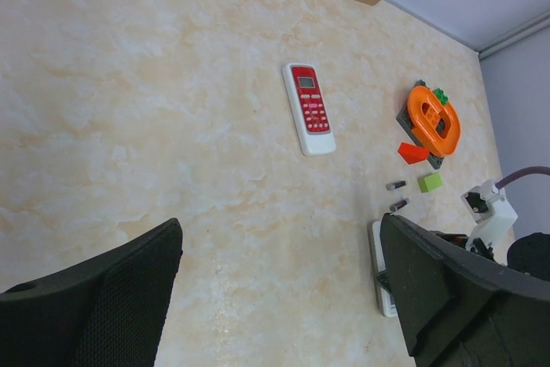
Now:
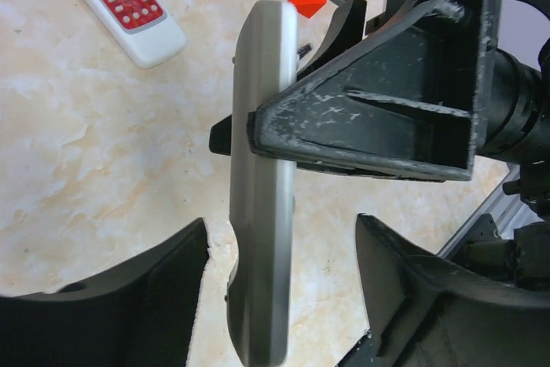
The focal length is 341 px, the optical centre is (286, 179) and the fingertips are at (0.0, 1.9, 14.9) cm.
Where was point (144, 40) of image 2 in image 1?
[313, 140]
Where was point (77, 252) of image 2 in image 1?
[230, 246]
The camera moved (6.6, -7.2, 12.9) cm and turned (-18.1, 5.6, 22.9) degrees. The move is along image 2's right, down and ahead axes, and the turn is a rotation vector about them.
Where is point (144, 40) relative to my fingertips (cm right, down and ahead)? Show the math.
In image 1: (313, 140)
Lens distortion: small
Without the rotation = (313, 140) rotated by (18.1, -5.6, -22.9) degrees = (239, 24)
Parallax in x = 239 - 144 = 95 px
Pixels from centre = 239 - 286 = -47 px
Depth = (focal length * move right - pixels from centre * move ahead) / parallax = (341 * 6.6 - (-47) * 12.9) / 95 = (2250.6 - (-606.3)) / 95 = 2856.9 / 95 = 30.1 cm
Right of the camera = (x - centre x) * depth / focal length = (144 - 286) * 30.1 / 341 = -12.5 cm
Down from the camera = (y - centre y) * depth / focal length = (40 - 179) * 30.1 / 341 = -12.3 cm
From the fingertips = (right, down, depth) - fingertips = (-12.5, -12.3, 30.1) - (0.0, 1.9, 14.9) = (-12.5, -14.2, 15.2) cm
Between the fingers? no
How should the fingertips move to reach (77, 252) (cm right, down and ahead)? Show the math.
In image 1: (230, 246)
Lens distortion: small
Without the rotation = (230, 246) rotated by (18.1, -5.6, -22.9) degrees = (207, 163)
Parallax in x = 207 - 77 = 130 px
Pixels from centre = 207 - 286 = -79 px
Depth = (focal length * move right - pixels from centre * move ahead) / parallax = (341 * 6.6 - (-79) * 12.9) / 130 = (2250.6 - (-1019.1)) / 130 = 3269.7 / 130 = 25.2 cm
Right of the camera ≈ -15.6 cm
Down from the camera ≈ 5.4 cm
From the fingertips = (right, down, depth) - fingertips = (-15.6, 5.4, 25.2) - (0.0, 1.9, 14.9) = (-15.6, 3.5, 10.3) cm
Between the fingers? no
